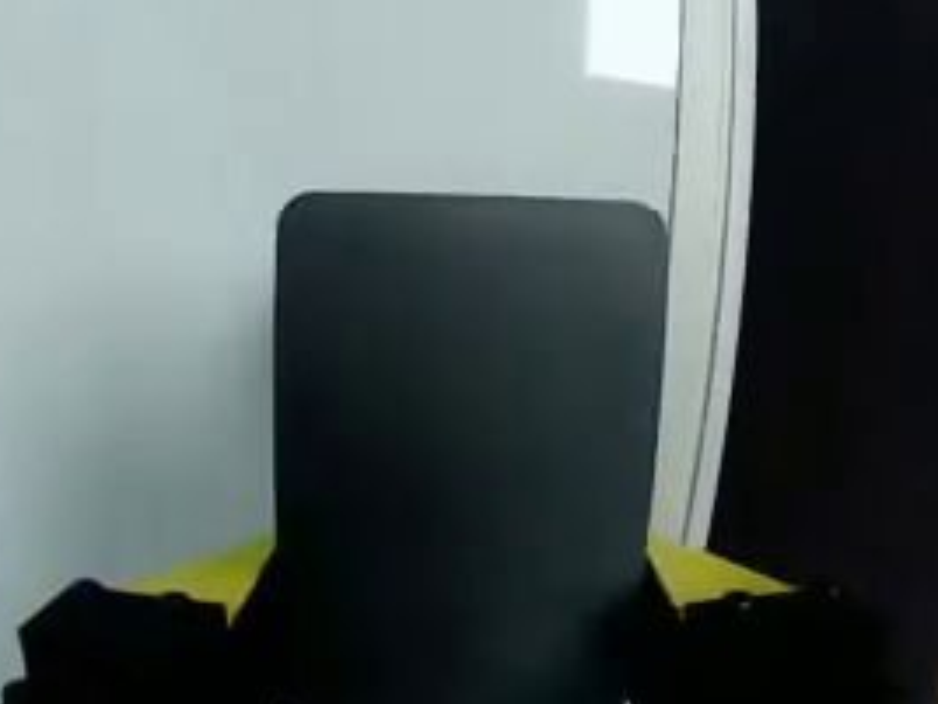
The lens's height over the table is 6.1 inches.
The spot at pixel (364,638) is 2.5 inches above the table.
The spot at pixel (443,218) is 2.4 inches above the table.
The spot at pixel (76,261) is 0.0 inches above the table.
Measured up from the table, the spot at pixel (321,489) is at 2.4 inches.
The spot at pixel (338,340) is 2.4 inches above the table.
